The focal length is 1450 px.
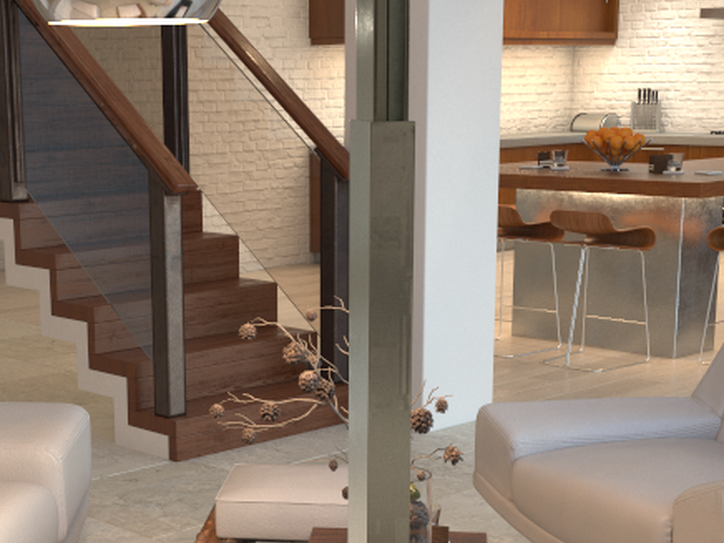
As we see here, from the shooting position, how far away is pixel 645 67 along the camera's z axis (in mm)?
13104

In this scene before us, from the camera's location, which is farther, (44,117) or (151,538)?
(44,117)

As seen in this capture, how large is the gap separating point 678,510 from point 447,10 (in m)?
2.88

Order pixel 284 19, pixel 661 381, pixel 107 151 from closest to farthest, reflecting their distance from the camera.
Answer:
pixel 107 151, pixel 661 381, pixel 284 19

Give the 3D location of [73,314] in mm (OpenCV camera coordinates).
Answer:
(-1160, 172, 5769)

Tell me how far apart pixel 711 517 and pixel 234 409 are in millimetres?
2662

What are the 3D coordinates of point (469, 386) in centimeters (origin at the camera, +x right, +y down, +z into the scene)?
(44, 48, 607)

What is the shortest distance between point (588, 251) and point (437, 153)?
87.8 inches

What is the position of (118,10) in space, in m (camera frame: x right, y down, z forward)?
(-0.36, -0.38, 2.15)

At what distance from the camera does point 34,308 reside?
30.2 feet

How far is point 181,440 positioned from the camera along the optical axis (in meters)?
5.41

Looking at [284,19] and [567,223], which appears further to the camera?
[284,19]

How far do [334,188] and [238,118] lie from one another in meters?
0.68

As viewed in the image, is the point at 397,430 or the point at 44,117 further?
the point at 44,117

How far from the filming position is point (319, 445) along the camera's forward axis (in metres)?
5.67

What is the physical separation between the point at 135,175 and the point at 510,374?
95.0 inches

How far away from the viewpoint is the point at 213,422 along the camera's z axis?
5.51 metres

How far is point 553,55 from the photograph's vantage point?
43.9 ft

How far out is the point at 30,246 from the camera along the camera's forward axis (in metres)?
6.02

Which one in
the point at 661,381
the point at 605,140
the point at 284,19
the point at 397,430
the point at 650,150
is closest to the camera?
the point at 397,430

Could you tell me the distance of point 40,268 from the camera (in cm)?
590

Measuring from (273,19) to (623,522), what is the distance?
25.9 ft

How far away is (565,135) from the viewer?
41.3 feet
